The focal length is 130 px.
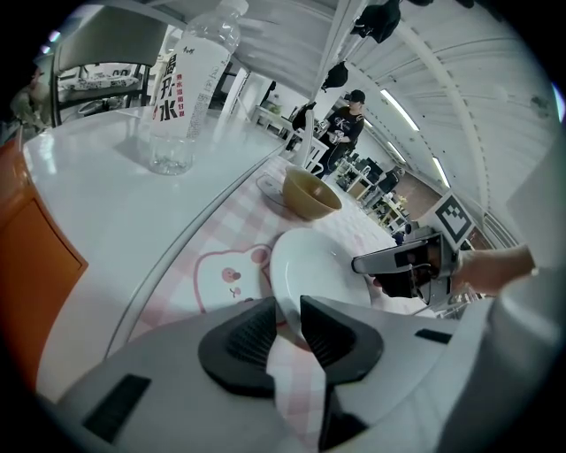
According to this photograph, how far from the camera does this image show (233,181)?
196 mm

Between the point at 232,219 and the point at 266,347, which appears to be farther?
the point at 232,219

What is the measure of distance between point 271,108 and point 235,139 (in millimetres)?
1162

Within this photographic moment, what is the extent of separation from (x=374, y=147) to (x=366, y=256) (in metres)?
5.955

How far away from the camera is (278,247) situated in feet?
0.463

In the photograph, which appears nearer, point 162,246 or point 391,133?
point 162,246

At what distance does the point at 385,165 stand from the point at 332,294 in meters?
6.017

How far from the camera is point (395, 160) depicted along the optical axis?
389.5 centimetres

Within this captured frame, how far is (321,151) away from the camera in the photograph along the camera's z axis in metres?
1.204

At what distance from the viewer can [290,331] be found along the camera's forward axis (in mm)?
101

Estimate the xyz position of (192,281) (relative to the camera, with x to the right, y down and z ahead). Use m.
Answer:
(-0.067, 0.038, 0.082)

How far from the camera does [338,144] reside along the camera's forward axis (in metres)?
1.187

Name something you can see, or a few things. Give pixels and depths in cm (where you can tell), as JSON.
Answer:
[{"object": "dish", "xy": [322, 265], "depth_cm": 16.9}, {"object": "clear water bottle", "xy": [182, 88]}, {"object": "tan bowl", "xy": [311, 194]}]

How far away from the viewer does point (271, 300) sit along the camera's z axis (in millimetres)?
98

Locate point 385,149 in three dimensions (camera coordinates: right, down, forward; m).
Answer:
(3.791, -3.060, 3.881)

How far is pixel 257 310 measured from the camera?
8.2 cm

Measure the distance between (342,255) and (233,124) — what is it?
78.1cm
